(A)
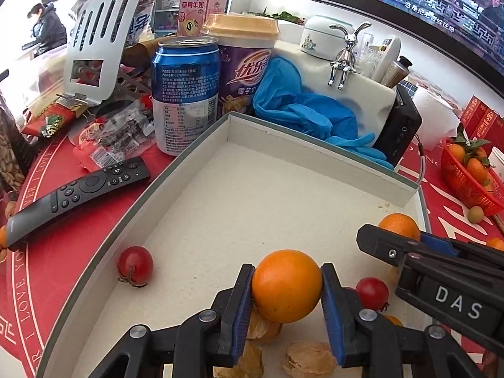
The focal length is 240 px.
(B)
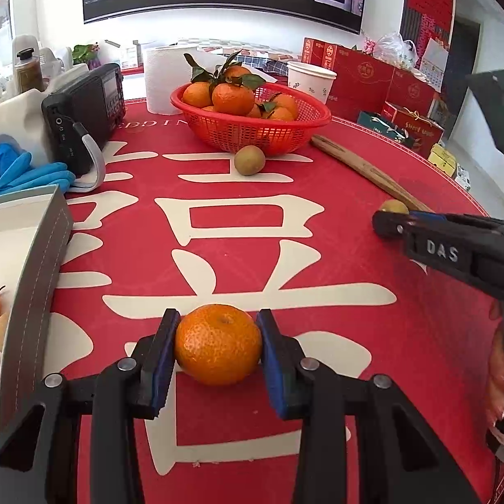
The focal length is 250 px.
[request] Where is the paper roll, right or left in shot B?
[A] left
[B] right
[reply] A
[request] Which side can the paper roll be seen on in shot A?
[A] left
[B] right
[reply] B
